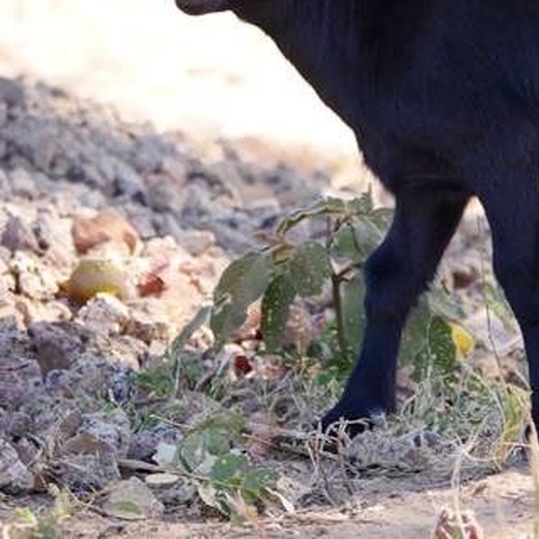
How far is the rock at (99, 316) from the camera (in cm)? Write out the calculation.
Endpoints: (79, 308), (123, 330)
Physical size ≈ 15.9 cm
Size in pixels = √((123 - 79)² + (330 - 308)²) = 49 px
Focal length ≈ 3460 px
Distance from the camera = focal length · physical size / size in pixels = 3460 · 15.9 / 49 = 1122.7 cm
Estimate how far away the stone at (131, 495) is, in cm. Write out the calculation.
Endpoints: (99, 506), (163, 506)
Physical size ≈ 16.1 cm
Size in pixels = 163 - 99 = 64 px
Distance from the camera = focal length · physical size / size in pixels = 3460 · 16.1 / 64 = 870.4 cm
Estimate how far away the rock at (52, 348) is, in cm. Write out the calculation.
Endpoints: (30, 347), (83, 347)
Physical size ≈ 15.9 cm
Size in pixels = 83 - 30 = 53 px
Distance from the camera = focal length · physical size / size in pixels = 3460 · 15.9 / 53 = 1038.0 cm
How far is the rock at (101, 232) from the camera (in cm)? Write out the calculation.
Endpoints: (70, 233), (137, 233)
Physical size ≈ 23.8 cm
Size in pixels = 137 - 70 = 67 px
Distance from the camera = focal length · physical size / size in pixels = 3460 · 23.8 / 67 = 1229.1 cm
